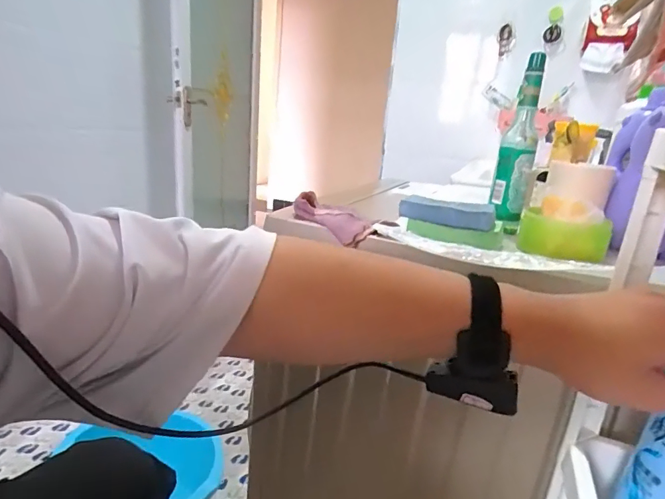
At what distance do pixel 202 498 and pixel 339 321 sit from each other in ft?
2.741

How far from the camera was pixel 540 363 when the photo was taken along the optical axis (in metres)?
0.301

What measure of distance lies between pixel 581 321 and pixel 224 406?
54.16 inches

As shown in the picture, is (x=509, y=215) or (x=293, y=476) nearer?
(x=509, y=215)

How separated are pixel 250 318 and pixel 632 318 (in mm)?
260

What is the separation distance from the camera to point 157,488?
0.615 metres

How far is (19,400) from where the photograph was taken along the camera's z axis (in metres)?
0.276

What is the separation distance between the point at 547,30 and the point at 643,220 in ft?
4.735

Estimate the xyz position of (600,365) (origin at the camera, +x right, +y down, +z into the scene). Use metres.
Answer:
(0.179, 0.078, 0.287)

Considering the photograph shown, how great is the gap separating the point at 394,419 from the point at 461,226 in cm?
45.8

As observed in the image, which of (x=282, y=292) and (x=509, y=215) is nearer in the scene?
(x=282, y=292)

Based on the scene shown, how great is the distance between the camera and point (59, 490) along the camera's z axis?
0.556 metres

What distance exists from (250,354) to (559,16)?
1.728 m

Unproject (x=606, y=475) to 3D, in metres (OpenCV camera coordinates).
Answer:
(0.269, 0.221, 0.419)

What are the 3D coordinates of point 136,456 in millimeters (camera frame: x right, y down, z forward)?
(-277, 294, 609)

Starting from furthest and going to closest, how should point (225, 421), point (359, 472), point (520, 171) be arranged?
point (225, 421)
point (359, 472)
point (520, 171)

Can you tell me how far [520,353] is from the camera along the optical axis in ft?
0.998

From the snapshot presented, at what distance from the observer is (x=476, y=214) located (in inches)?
19.68

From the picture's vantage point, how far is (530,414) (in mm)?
507

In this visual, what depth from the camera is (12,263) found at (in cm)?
23.0

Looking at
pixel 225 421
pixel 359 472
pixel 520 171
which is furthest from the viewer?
pixel 225 421

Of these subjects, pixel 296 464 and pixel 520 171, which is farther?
pixel 296 464

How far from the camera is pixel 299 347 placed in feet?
1.083
